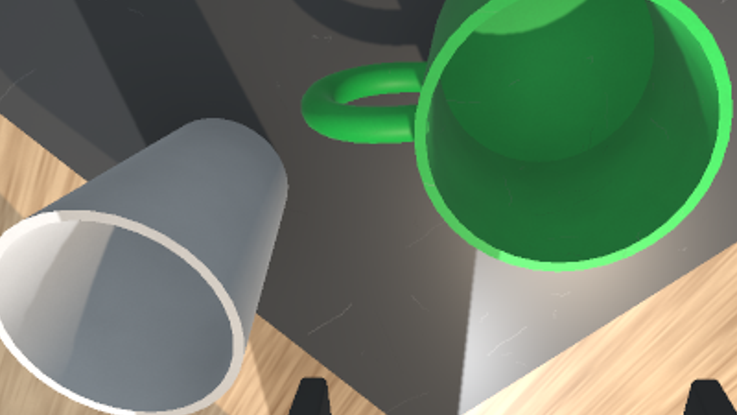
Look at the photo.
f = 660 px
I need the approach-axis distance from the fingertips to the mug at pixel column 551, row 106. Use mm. about 150 mm
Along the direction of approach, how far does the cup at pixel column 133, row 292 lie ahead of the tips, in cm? about 10.7 cm
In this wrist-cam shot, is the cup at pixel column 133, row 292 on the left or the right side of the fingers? left
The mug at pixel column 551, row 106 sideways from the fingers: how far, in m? right: 0.027 m
